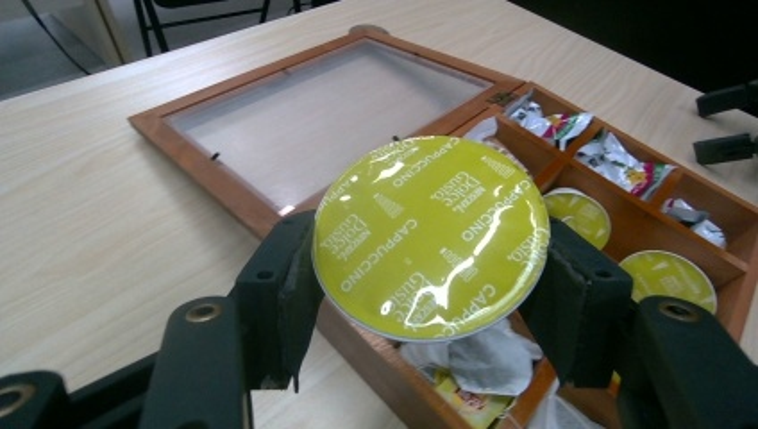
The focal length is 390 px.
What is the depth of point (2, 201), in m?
0.251
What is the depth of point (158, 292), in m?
0.226
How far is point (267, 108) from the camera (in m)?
0.335
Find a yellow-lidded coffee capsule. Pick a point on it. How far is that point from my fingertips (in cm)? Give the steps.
Where the fingertips would meet: pixel (412, 240), depth ≈ 11.4 cm
Yellow-lidded coffee capsule: pixel (433, 233), depth ≈ 8.7 cm
Forward = object depth − fingertip depth = 8.7 − 11.4 = -2.7 cm
Right of the fingertips ≈ 0.3 cm
Down from the fingertips ≈ -0.3 cm
Distance = √(forward² + right² + down²) = √((-2.7)² + 0.3² + (-0.3)²) = 2.7 cm
